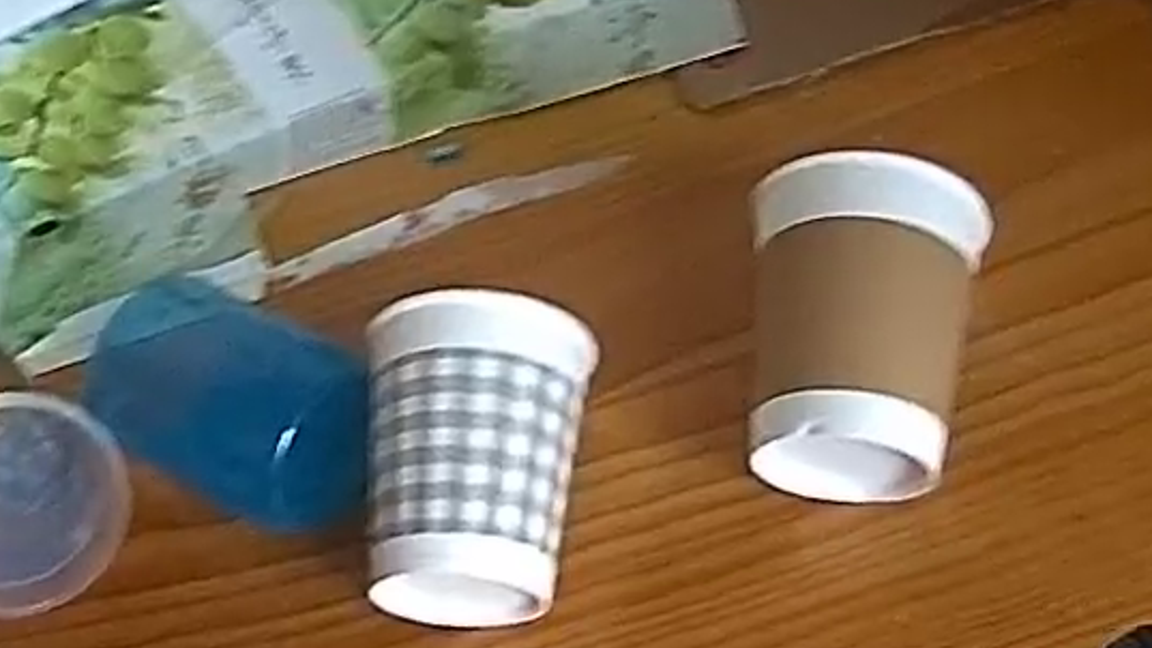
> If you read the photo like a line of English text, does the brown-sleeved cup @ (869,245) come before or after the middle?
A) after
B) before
A) after
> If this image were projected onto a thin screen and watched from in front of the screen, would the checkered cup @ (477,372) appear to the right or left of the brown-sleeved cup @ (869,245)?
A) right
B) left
B) left
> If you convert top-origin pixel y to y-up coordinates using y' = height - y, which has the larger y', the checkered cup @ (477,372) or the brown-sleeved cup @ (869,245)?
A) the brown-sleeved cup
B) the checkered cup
A) the brown-sleeved cup
